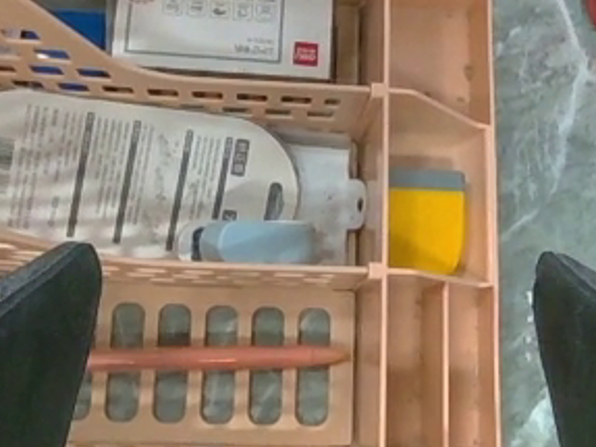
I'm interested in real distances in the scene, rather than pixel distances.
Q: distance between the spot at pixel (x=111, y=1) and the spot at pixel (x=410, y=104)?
Close to 16.3 centimetres.

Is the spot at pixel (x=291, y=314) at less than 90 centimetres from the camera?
yep

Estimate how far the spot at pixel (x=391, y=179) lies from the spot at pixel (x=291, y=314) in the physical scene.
approx 8.9 centimetres

